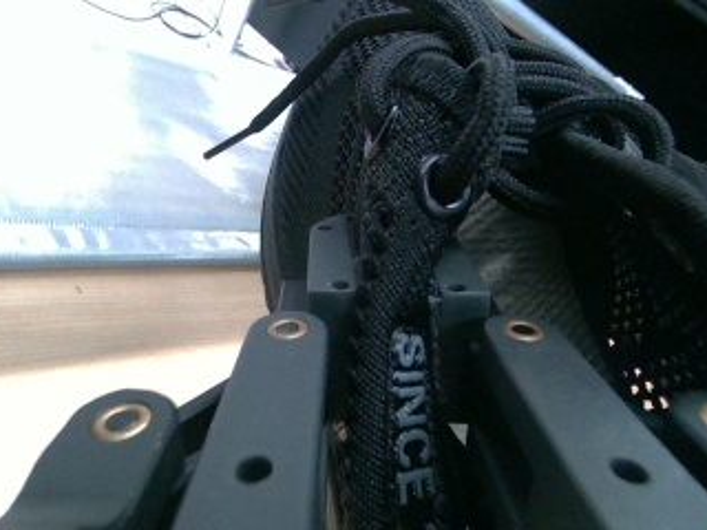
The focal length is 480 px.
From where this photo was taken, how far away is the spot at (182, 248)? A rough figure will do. Approx. 0.28 m.
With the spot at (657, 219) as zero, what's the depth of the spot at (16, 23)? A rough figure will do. Approx. 0.25 m.
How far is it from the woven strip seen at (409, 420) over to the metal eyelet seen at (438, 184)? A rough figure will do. Approx. 0.04 m.
